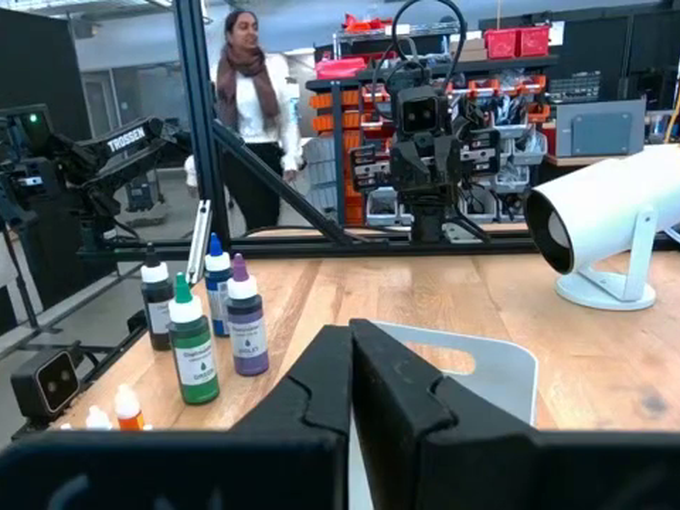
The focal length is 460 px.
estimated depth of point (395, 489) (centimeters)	7.1
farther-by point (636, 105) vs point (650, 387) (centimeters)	176.6
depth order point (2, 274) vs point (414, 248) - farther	point (2, 274)
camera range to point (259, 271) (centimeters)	71.7
